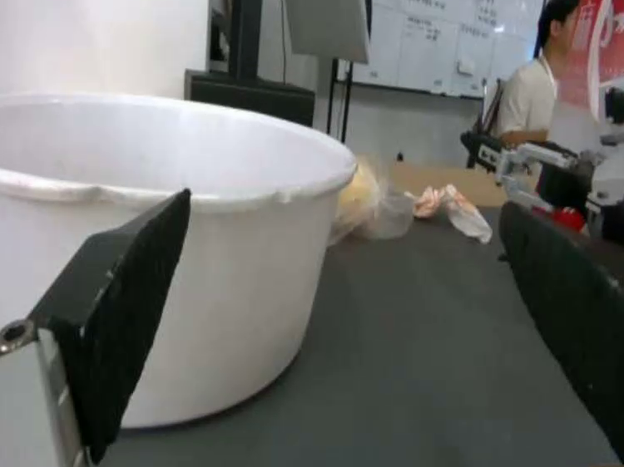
The distance from the camera to the point at (x=260, y=198) is sixteen centimetres.
The distance of the point at (x=101, y=400) from the point at (x=260, y=198) is about nine centimetres.
Comparing the point at (x=403, y=150) and the point at (x=101, y=400), the smaller distance from the camera belongs to the point at (x=101, y=400).
The picture puts the point at (x=168, y=182) at a depth of thirty-three centimetres.
Between the point at (x=31, y=208) and the point at (x=448, y=141), the one that comes first in depth is the point at (x=31, y=208).
